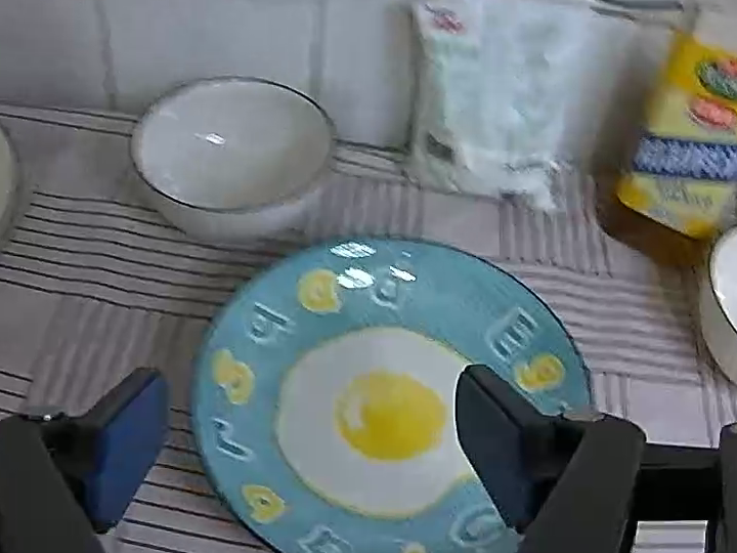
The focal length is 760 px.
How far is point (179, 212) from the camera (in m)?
0.421
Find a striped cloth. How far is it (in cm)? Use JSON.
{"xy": [95, 287], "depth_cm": 44.3}
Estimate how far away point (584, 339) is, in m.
0.429
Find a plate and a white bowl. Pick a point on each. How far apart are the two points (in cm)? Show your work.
Plate: pixel (322, 407), depth ≈ 37.8 cm
White bowl: pixel (231, 157), depth ≈ 49.4 cm
Gap in the image plane ≈ 14.6 cm
Depth gap = 49.4 - 37.8 = 11.6 cm
Total distance = √(gap in the image plane² + depth gap²) = √(14.6² + 11.6²) = 18.6 cm
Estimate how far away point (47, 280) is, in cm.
44.5
